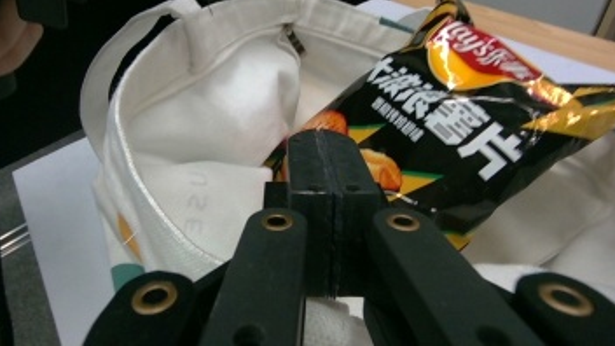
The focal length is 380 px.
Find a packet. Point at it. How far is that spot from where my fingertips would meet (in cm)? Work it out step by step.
Where the fingertips would meet: pixel (315, 158), depth ≈ 11.2 cm
Packet: pixel (460, 121), depth ≈ 18.3 cm
Ahead = object depth - fingertip depth = 18.3 - 11.2 = 7.1 cm
Right of the fingertips ≈ 7.6 cm
Down from the fingertips ≈ -1.4 cm
Distance = sqrt(ahead^2 + right^2 + down^2) = sqrt(7.1^2 + 7.6^2 + (-1.4)^2) = 10.5 cm
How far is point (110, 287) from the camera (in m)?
0.26
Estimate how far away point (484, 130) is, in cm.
17.8
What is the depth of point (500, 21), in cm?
48.5
